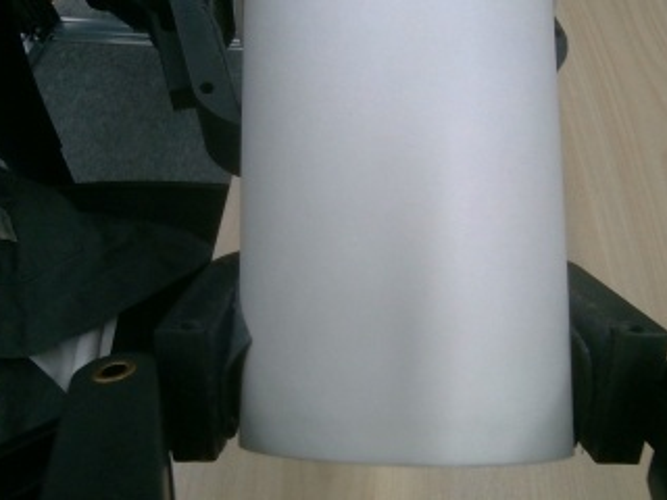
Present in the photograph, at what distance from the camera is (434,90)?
0.068m

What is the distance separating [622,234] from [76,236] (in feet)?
1.158

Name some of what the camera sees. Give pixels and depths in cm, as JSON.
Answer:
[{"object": "cup", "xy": [405, 209], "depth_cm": 6.8}]

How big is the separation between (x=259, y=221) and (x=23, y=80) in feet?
1.428

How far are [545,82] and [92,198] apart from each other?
441 mm

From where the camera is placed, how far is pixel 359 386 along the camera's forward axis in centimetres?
6.8

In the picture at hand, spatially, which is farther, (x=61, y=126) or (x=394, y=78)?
(x=61, y=126)

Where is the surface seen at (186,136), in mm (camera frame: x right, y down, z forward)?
(-341, -264, 1060)

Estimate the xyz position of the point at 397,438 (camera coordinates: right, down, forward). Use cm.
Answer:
(0.9, 2.8, 6.6)

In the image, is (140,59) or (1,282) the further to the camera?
(140,59)

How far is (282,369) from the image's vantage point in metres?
0.072

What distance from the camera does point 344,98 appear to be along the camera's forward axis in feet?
0.230

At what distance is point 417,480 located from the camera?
170 millimetres

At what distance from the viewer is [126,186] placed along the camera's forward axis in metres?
0.444

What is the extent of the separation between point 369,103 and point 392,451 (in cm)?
5.2

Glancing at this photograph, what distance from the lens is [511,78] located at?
0.236 feet

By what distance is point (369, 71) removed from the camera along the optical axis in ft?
0.227
